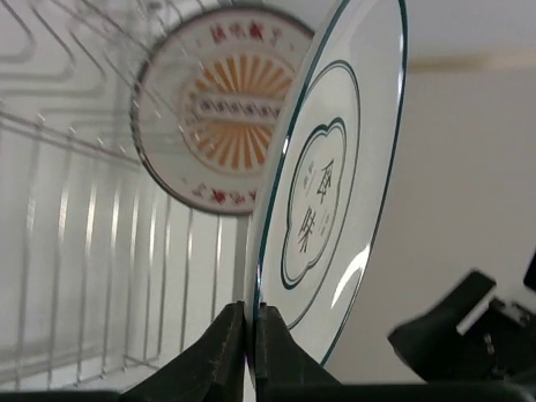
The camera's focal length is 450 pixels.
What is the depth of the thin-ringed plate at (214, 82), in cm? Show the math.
Real size: about 19.0 cm
Opposite edges: (176, 198), (242, 5)
Apparent size = sqrt((242 - 176)^2 + (198 - 5)^2) = 204 px
Depth = focal length * real size / apparent size = 450 * 19.0 / 204 = 41.9 cm
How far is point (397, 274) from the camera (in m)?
0.970
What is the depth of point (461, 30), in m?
0.770
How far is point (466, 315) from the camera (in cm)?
36.0
